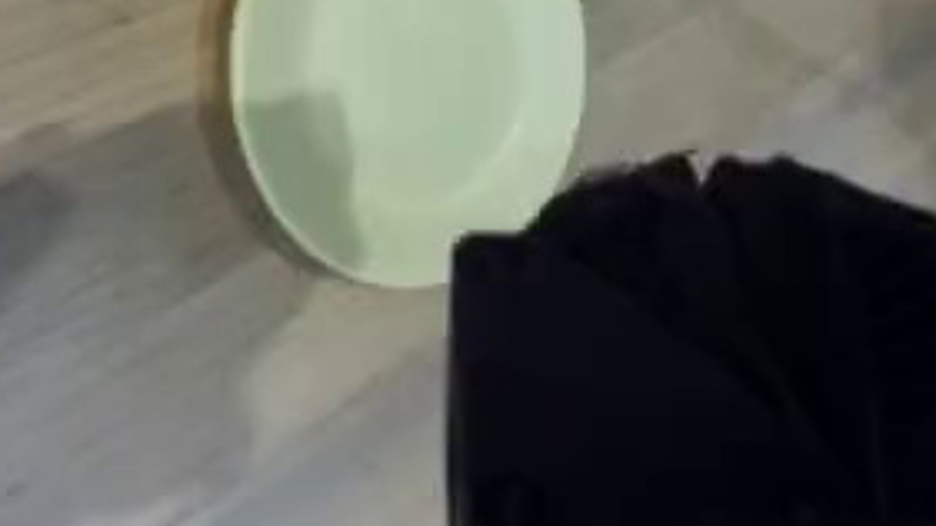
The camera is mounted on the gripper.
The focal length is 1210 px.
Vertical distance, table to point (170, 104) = 0.0 cm
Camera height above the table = 25.2 cm
